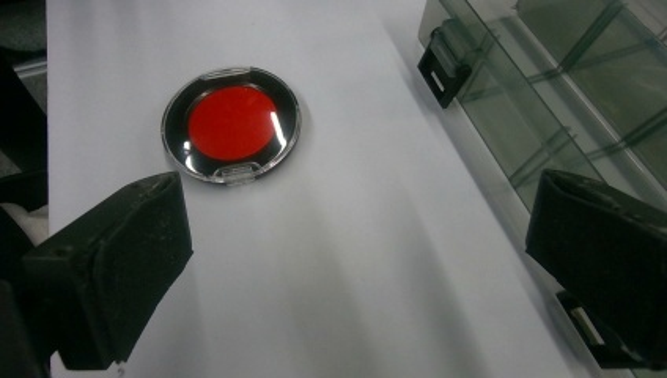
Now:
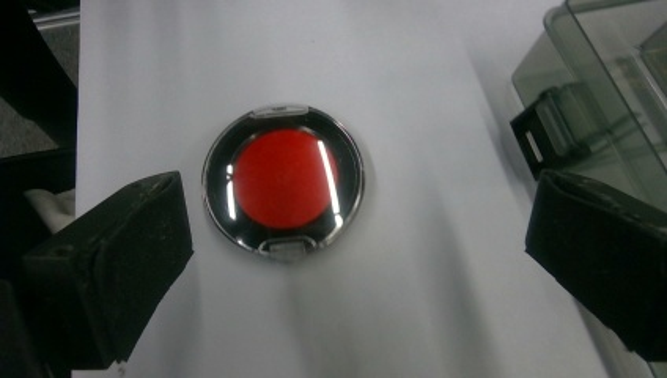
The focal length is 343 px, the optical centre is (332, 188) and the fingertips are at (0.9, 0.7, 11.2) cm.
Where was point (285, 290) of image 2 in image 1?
[241, 214]
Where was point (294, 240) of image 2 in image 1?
[244, 165]
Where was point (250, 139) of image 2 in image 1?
[202, 96]
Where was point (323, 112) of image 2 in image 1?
[263, 70]
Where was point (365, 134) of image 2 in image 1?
[301, 87]
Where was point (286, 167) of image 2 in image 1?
[234, 114]
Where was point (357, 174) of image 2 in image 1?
[295, 112]
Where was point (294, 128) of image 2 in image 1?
[240, 85]
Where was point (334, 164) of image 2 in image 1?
[275, 108]
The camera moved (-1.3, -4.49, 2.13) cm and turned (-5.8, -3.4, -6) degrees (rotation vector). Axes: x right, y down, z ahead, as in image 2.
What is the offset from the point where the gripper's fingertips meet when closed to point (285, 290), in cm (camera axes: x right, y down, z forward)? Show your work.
Match in image 1: (241, 214)
Lens distortion: small
With the camera's turn undone = (241, 214) rotated by (5.8, 3.4, 6) degrees = (262, 171)
Shift in y = 171 - 290 = -119 px
Pixels from centre = 171 - 188 = -17 px
Depth = (focal length * move down - pixels from centre * move ahead) / shift = (343 * (-4.49) - (-17) * 2.13) / (-119) = (-1540.07 - (-36.21)) / (-119) = -1503.86 / (-119) = 12.6 cm
Right of the camera = (x - centre x) * depth / focal length = (285 - 332) * 12.6 / 343 = -1.7 cm
Down from the camera = (y - centre y) * depth / focal length = (290 - 188) * 12.6 / 343 = 3.7 cm
From the fingertips = (right, down, depth) - fingertips = (-1.7, 3.7, 12.6) - (0.9, 0.7, 11.2) = (-2.6, 3.0, 1.4) cm
Would closing now pinch that exact spot? no
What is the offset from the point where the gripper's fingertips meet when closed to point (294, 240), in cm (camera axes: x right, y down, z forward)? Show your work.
Match in image 1: (244, 165)
Lens distortion: small
With the camera's turn undone = (244, 165) rotated by (5.8, 3.4, 6) degrees = (269, 122)
Shift in y = 122 - 240 = -118 px
Pixels from centre = 122 - 188 = -66 px
Depth = (focal length * move down - pixels from centre * move ahead) / shift = (343 * (-4.49) - (-66) * 2.13) / (-118) = (-1540.07 - (-140.58)) / (-118) = -1399.49 / (-118) = 11.9 cm
Right of the camera = (x - centre x) * depth / focal length = (294 - 332) * 11.9 / 343 = -1.3 cm
Down from the camera = (y - centre y) * depth / focal length = (240 - 188) * 11.9 / 343 = 1.8 cm
From the fingertips = (right, down, depth) - fingertips = (-1.3, 1.8, 11.9) - (0.9, 0.7, 11.2) = (-2.2, 1.1, 0.7) cm
Would closing now pinch that exact spot? maybe
